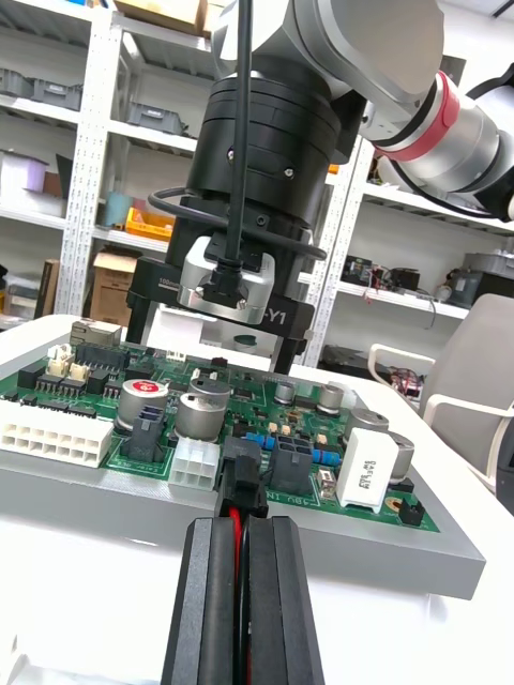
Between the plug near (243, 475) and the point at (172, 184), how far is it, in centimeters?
272
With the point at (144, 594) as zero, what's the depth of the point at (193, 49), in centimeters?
203
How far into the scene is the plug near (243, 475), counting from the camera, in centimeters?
12
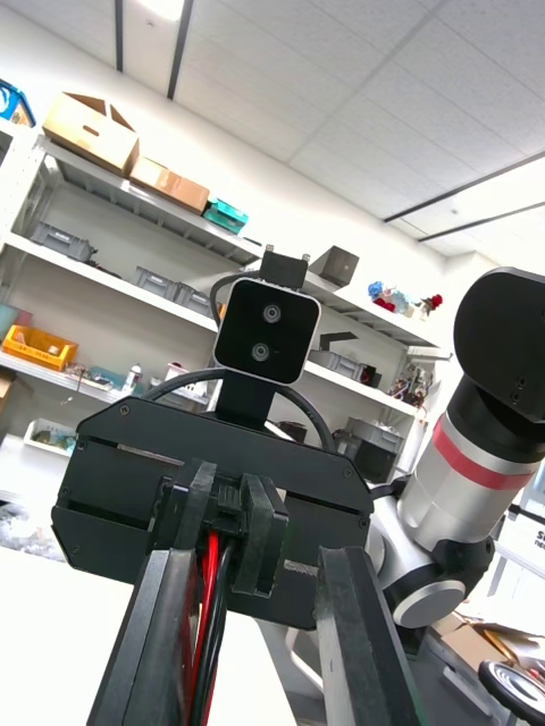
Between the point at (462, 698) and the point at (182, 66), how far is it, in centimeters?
373
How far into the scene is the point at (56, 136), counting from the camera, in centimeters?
211
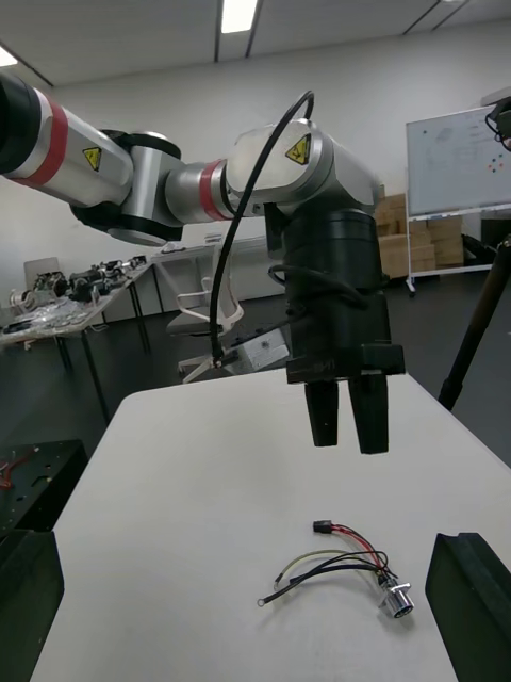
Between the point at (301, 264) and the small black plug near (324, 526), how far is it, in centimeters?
39
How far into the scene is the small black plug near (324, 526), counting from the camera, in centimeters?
58
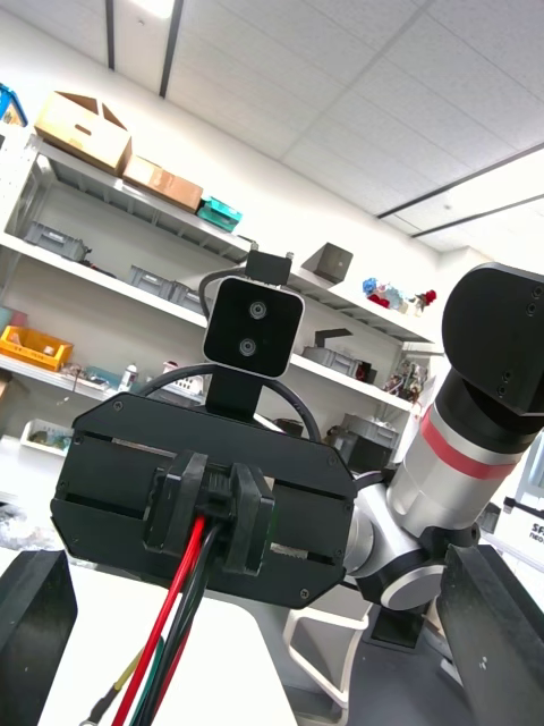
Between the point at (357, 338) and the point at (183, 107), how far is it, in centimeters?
196
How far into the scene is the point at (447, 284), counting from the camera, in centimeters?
349
